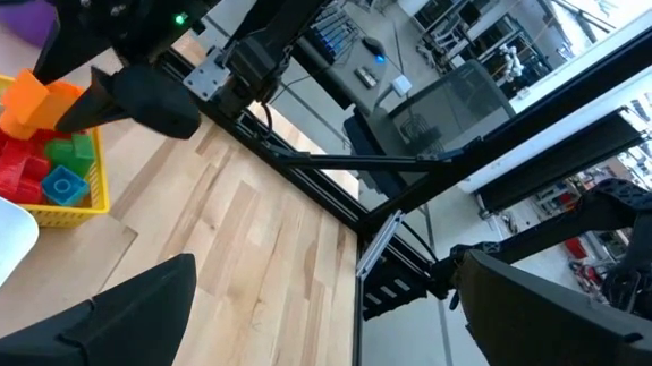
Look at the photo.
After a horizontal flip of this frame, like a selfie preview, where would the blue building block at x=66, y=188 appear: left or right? Right.
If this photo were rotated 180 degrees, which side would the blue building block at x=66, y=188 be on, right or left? Right.
